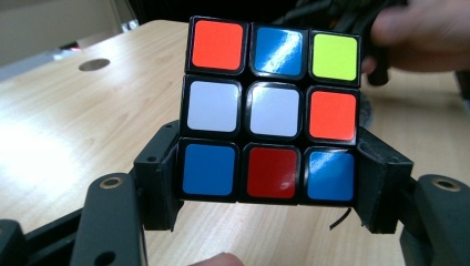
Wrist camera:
4 centimeters of clearance, enough for the scrambled puzzle cube? -> no
Estimate how far from the lens the scrambled puzzle cube is. Roughly is fine. -> The distance between the lens and the scrambled puzzle cube is 8 centimeters.
